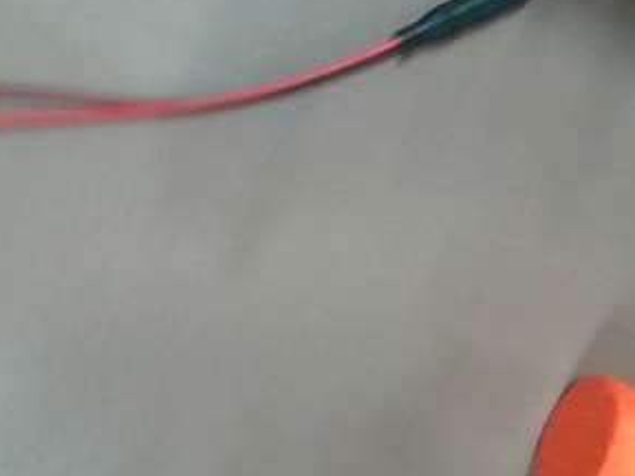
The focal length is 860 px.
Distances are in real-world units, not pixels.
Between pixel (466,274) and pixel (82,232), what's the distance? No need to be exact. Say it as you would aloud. twelve centimetres
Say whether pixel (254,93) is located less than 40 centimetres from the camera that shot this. yes
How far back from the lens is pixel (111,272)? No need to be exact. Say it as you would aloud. twenty-six centimetres
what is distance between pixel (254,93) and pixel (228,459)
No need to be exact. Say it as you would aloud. eleven centimetres
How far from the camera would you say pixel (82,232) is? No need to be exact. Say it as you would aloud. twenty-six centimetres
